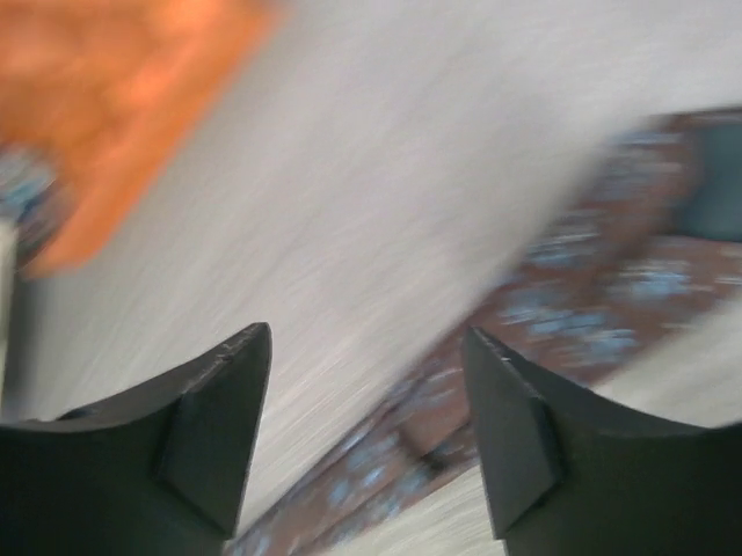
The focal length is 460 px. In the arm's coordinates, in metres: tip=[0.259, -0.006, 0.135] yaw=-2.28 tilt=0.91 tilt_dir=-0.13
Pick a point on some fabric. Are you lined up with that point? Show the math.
Fabric: pixel (611, 280)
Where the gripper would land, going straight down: (492, 284)
Error right in the picture ~ 0.058 m
Error up in the picture ~ 0.009 m
Picture right, in the arm's axes = (cos(yaw), sin(yaw)) = (cos(-2.28), sin(-2.28)) = (-0.651, -0.759)
Picture up, in the arm's axes = (-sin(yaw), cos(yaw)) = (0.759, -0.651)
Move = error right * picture right + error up * picture up = 0.058 * (-0.651, -0.759) + 0.009 * (0.759, -0.651) = (-0.031, -0.050) m
Target = tip + move = (0.259, -0.006) + (-0.031, -0.050) = (0.228, -0.056) m
Distance to move = sqrt((-0.031)**2 + (-0.050)**2) = 0.059 m
Lined up (within 0.02 m)? 0.059 >= 0.02, so no
